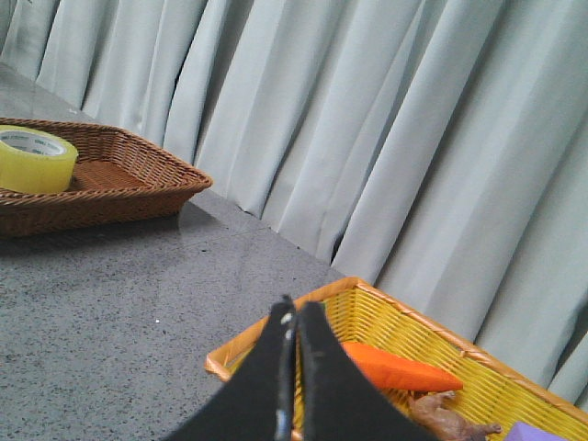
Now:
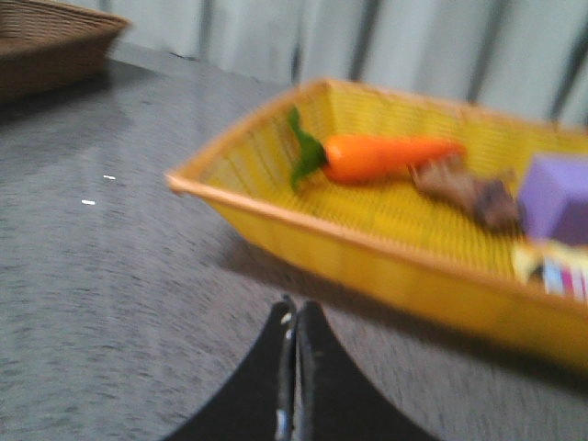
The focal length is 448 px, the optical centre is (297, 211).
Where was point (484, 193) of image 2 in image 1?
[467, 435]
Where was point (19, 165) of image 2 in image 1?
[90, 290]
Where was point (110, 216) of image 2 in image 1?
[146, 361]
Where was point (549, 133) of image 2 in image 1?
[538, 395]
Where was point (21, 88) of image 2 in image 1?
[113, 217]
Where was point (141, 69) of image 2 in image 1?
[208, 215]
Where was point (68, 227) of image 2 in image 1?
[111, 363]
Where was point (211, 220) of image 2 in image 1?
hidden
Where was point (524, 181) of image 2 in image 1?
[504, 438]
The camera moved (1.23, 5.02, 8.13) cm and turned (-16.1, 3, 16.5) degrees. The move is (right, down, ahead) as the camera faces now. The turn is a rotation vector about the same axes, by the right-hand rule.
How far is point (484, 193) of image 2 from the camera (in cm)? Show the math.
In image 1: (467, 435)
Lens distortion: small
Without the rotation = (467, 435) rotated by (16.1, -3, -16.5) degrees = (463, 246)
Disparity in y = 246 - 193 = 53 px
Pixels from centre = 246 - 211 = 35 px
Depth = (focal length * move down - pixels from centre * move ahead) / disparity = (448 * 5.02 - 35 * 8.13) / 53 = (2248.96 - 284.55) / 53 = 1964.41 / 53 = 37.1 cm
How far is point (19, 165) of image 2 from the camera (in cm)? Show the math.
In image 1: (90, 290)
Lens distortion: small
Without the rotation = (90, 290) rotated by (16.1, -3, -16.5) degrees = (80, 224)
Disparity in x = 80 - 19 = 61 px
Pixels from centre = 80 - 297 = -217 px
Depth = (focal length * move right - pixels from centre * move ahead) / disparity = (448 * 1.23 - (-217) * 8.13) / 61 = (551.04 - (-1764.21)) / 61 = 2315.25 / 61 = 38.0 cm
